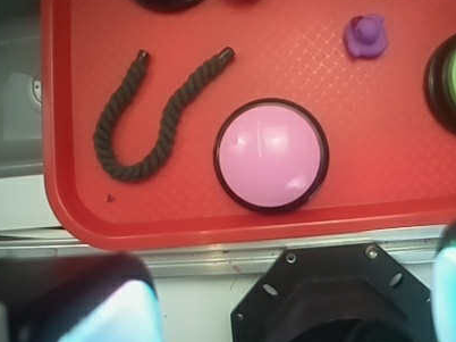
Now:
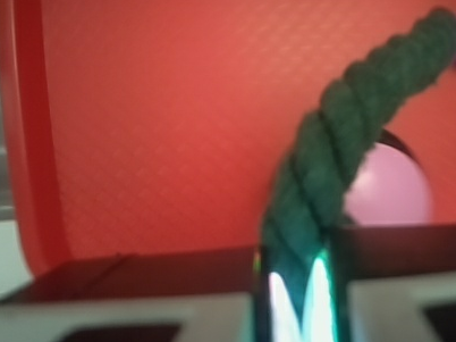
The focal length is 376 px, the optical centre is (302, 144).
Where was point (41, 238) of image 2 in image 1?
[57, 180]
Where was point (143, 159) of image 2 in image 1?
[129, 129]
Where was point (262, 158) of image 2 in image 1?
[209, 128]
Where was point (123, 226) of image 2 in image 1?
[113, 177]
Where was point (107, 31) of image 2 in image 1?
[110, 45]
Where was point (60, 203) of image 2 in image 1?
[73, 161]
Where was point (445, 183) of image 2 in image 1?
[351, 148]
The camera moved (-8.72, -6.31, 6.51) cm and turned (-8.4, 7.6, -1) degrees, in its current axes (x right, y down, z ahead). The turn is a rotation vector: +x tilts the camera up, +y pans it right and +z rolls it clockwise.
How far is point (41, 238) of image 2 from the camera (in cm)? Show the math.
Match in image 1: (57, 180)
Lens distortion: too large to triangulate
Depth by eye ≈ 18.6 cm
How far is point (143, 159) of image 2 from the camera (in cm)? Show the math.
Match in image 1: (129, 129)
Lens distortion: small
With the camera's turn undone = (129, 129) rotated by (8.4, -7.6, 1) degrees = (61, 66)
Shift in y = 66 − 159 = -93 px
Pixels from centre = 66 − 144 = -78 px
Depth = (focal length × move down − pixels from centre × move ahead) ÷ shift = (376 × (-6.31) − (-78) × 6.51) ÷ (-93) = (-2372.56 − (-507.78)) ÷ (-93) = -1864.78 ÷ (-93) = 20.1 cm
